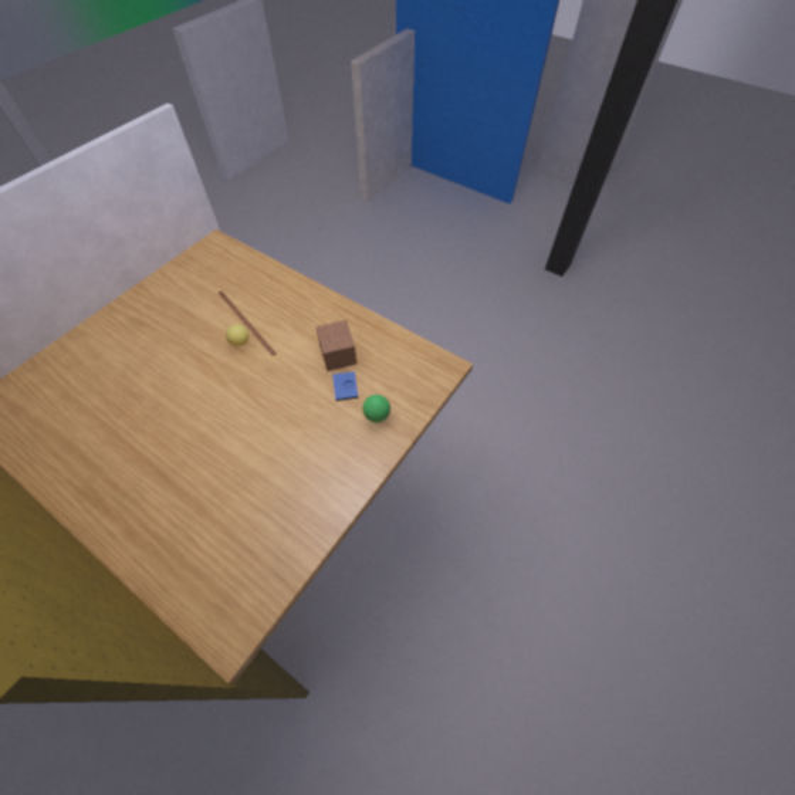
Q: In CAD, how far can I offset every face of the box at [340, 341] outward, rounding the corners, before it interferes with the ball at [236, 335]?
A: 17.2 centimeters
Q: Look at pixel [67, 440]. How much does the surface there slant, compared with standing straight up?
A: 90 deg
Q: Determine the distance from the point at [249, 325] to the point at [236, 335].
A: 8.3 centimeters
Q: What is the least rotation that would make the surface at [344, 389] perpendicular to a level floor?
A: 85 deg
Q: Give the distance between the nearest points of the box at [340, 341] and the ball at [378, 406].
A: 12.2 centimeters
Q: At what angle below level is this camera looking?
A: 57 deg
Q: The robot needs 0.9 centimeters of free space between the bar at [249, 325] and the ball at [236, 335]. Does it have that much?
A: Yes
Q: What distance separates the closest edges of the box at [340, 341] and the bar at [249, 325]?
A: 10.7 centimeters
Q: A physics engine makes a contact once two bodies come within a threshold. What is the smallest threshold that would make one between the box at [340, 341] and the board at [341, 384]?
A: 1.9 centimeters
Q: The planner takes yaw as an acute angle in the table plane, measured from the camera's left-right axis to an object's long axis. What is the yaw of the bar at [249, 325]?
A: 50 deg
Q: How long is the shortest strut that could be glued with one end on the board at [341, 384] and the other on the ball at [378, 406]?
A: 3.6 centimeters
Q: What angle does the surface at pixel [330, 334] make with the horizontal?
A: 0 deg
